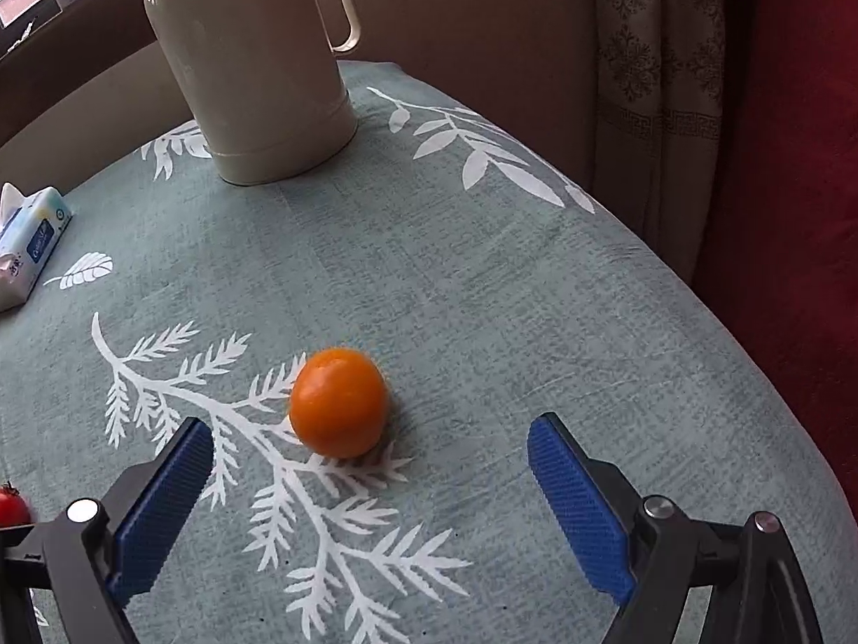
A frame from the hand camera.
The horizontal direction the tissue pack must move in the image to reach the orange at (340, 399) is right.
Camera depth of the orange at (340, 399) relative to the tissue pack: closer.
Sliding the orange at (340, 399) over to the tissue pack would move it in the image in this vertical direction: up.
